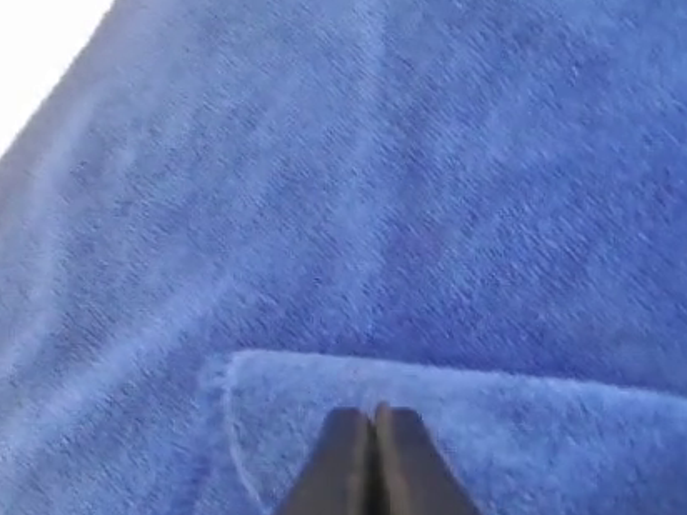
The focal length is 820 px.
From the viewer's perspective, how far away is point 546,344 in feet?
0.542

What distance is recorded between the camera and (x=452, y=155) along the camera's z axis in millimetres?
182

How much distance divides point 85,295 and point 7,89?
75 mm

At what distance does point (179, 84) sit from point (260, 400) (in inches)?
3.55

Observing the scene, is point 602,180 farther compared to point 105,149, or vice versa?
point 105,149

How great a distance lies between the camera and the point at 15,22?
0.828ft

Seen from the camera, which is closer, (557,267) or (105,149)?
(557,267)

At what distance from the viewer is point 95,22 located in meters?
0.238

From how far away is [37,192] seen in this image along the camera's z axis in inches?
9.17

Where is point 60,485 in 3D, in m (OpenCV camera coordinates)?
(-0.070, 0.056, 0.206)

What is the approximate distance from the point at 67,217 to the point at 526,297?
0.128 meters

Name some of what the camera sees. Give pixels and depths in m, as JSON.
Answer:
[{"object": "towel", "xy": [531, 137], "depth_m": 0.176}]

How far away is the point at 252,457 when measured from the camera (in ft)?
0.593

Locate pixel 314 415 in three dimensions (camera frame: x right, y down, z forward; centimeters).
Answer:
(-0.6, 3.4, 17.5)

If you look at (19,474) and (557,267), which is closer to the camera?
(557,267)

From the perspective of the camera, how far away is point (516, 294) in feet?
0.557

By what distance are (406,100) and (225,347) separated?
7.1cm

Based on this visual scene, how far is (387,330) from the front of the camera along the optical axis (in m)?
0.179
